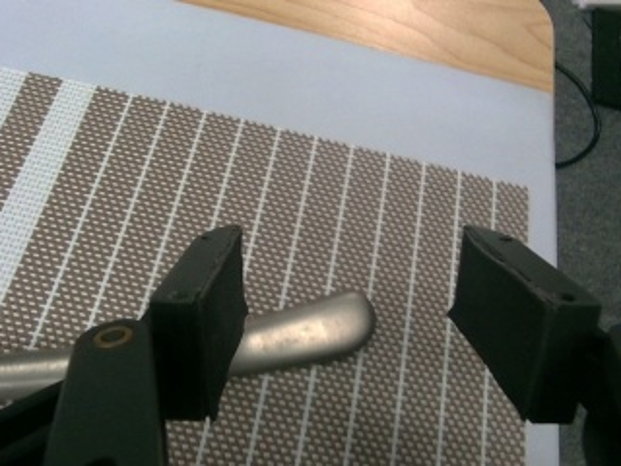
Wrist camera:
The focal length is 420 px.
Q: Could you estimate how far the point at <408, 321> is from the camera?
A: About 12.7 centimetres from the camera.
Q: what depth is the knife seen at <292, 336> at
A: Maybe 11.7 centimetres.
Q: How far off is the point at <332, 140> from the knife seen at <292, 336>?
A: Just about 6.8 centimetres.
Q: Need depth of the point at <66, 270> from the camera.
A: 12.1 centimetres.
